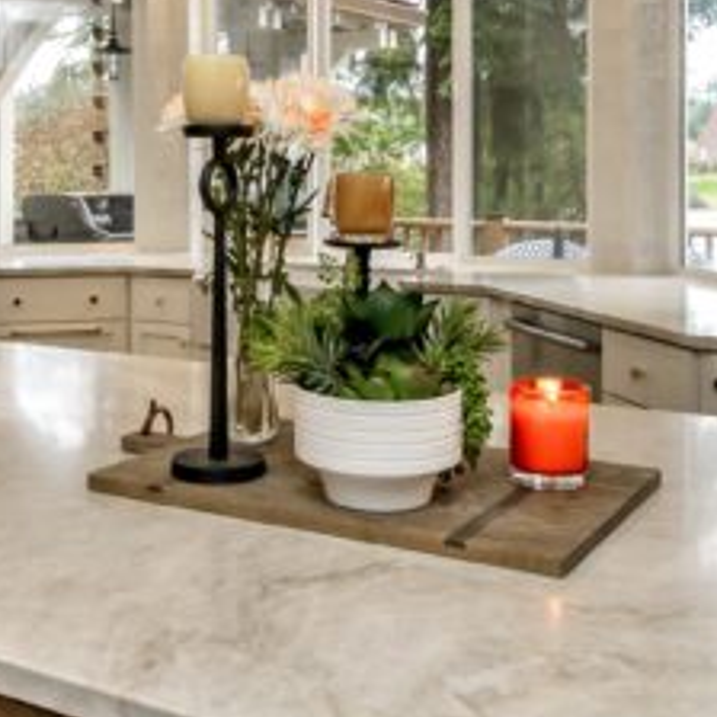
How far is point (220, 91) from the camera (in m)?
1.414
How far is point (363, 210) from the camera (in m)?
1.417
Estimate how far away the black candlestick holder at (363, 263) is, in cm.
140.3
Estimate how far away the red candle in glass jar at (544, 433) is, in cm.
136.4
